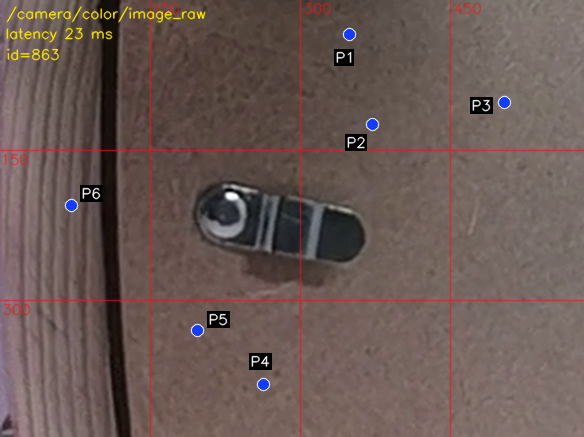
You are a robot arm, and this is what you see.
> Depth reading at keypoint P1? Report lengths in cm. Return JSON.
{"answer_cm": 13.2}
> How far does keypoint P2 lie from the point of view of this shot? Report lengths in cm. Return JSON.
{"answer_cm": 13.4}
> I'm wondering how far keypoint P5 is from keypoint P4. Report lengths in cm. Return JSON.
{"answer_cm": 1.6}
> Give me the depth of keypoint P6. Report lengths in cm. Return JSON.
{"answer_cm": 10.9}
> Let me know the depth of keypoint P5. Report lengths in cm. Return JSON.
{"answer_cm": 11.7}
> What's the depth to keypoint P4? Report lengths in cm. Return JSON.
{"answer_cm": 12.3}
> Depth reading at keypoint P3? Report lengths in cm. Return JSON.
{"answer_cm": 15.1}
